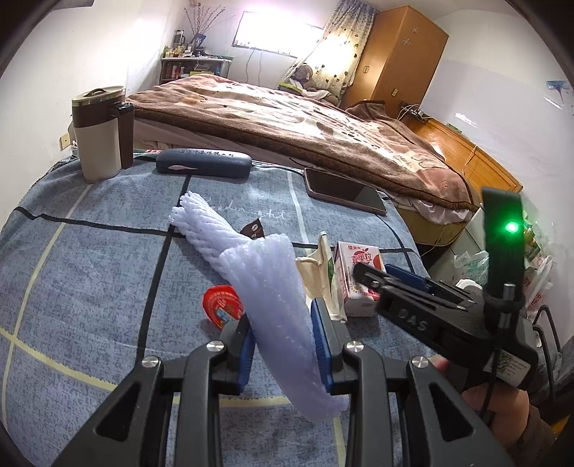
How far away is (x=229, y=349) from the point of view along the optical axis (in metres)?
0.077

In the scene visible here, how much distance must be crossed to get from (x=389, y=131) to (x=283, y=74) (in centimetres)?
151.5

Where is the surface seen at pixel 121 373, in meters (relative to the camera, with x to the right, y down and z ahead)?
(-0.121, 0.093, 0.111)

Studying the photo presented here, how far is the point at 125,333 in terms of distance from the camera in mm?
132

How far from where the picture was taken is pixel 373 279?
6.40 inches

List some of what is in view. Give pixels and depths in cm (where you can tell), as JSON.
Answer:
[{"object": "brown blanket", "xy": [304, 122], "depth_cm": 90.0}, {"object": "dark glasses case", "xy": [203, 163]}, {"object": "red round wrapper", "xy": [222, 305], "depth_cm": 14.7}, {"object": "white foam fruit net", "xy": [273, 302]}]

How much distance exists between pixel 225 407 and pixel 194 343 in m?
0.055

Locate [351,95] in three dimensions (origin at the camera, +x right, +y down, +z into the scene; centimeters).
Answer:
(77.6, -177.1, 203.0)

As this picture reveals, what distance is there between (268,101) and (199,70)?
1.438 m

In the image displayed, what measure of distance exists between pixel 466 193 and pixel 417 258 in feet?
3.168

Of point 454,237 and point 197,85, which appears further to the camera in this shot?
point 197,85

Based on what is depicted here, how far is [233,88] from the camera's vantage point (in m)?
1.182

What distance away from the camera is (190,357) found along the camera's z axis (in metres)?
0.069

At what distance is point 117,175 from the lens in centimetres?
24.2

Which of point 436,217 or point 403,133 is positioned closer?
point 436,217

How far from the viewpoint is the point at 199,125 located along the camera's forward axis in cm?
51.6

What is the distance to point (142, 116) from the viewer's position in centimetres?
44.5

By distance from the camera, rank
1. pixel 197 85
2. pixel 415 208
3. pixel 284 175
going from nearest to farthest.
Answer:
pixel 284 175
pixel 415 208
pixel 197 85
